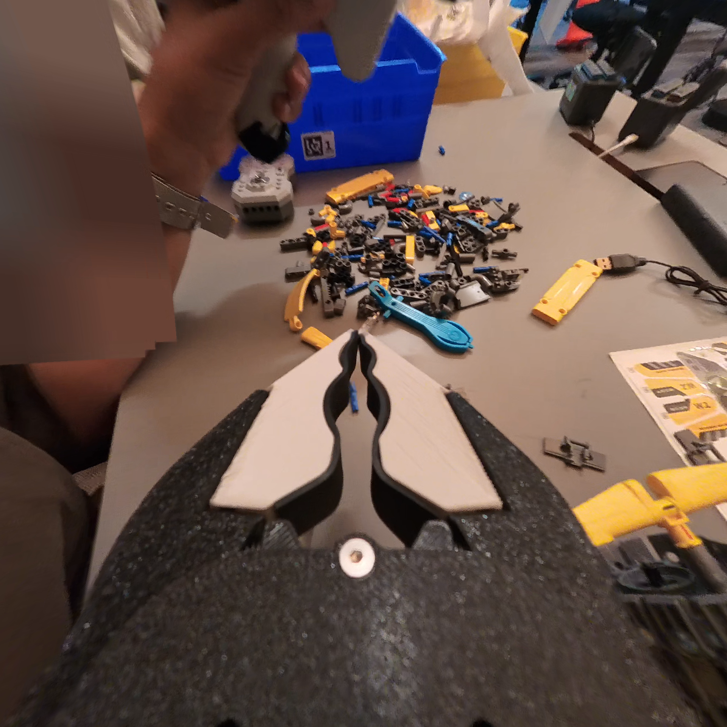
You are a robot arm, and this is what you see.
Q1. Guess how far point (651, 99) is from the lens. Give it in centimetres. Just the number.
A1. 39.1

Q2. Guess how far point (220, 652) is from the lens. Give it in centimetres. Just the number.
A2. 4.2

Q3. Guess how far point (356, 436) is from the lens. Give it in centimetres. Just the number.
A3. 21.5

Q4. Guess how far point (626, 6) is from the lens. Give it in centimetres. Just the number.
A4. 180.1

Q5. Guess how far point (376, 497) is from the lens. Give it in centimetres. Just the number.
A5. 8.0

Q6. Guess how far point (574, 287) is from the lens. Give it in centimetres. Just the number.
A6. 27.6

